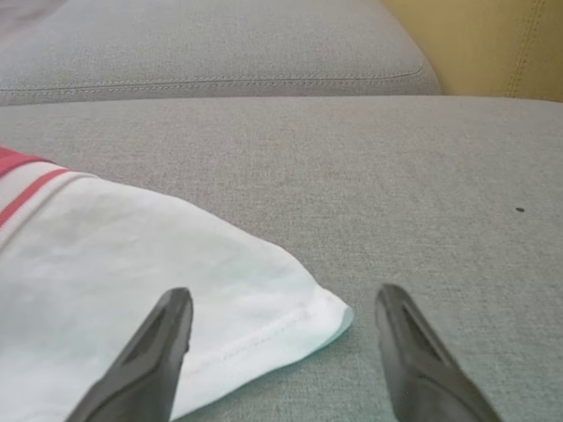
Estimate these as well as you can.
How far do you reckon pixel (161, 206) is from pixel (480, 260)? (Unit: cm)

Roughly 13.2 cm.

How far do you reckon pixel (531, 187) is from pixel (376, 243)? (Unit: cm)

Roughly 10.6 cm.

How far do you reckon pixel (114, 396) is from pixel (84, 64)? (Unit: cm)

Roughly 52.6 cm.

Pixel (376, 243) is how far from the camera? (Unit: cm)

Roughly 19.9 cm.

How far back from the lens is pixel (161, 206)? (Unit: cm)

Roughly 16.7 cm.

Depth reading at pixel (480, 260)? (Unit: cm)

Roughly 19.3 cm.

